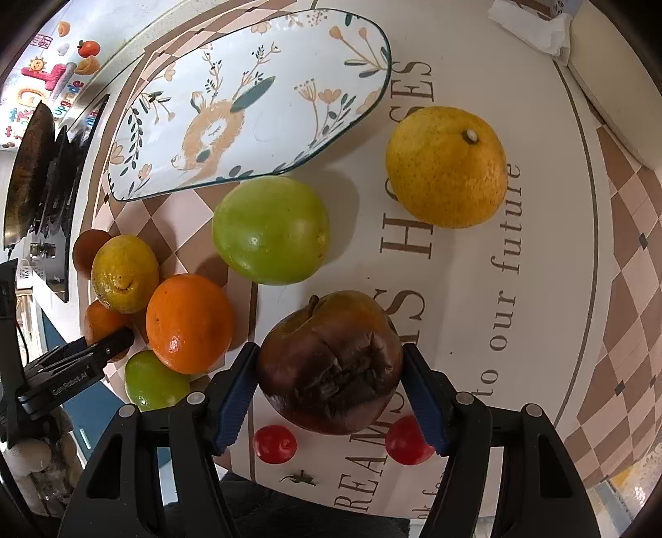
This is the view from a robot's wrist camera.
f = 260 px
1. Tell me the distance from the viewpoint to pixel 451,315.
Roughly 127 millimeters
2. Tell me the distance from the viewpoint to pixel 277,382.
Roughly 84 millimeters
3. Tell me the distance from the viewpoint to pixel 153,158.
Roughly 175 millimeters
4. Tell me the distance from the viewpoint to pixel 433,365.
Roughly 130 millimeters
5. Tell me the distance from the viewpoint to pixel 280,160.
Roughly 127 millimeters
6. Tell me the distance from the viewpoint to pixel 321,455.
Roughly 150 millimeters
7. Distance of pixel 433,365 relative to pixel 280,160?
Roughly 142 millimeters
8. From pixel 321,455, how far is pixel 153,158?
Roughly 285 millimeters
